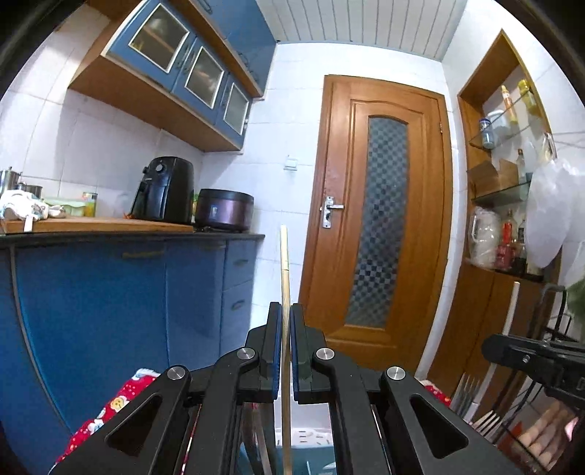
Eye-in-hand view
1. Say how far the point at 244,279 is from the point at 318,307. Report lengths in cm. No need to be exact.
46cm
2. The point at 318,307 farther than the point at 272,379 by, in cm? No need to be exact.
122cm
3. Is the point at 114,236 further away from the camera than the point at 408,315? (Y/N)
N
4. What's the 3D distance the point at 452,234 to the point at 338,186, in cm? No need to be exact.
77cm
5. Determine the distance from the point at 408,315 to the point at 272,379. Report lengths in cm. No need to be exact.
137cm
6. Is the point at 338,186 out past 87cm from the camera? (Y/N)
Y
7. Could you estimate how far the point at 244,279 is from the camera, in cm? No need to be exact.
123cm
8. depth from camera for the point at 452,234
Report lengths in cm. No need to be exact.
110cm
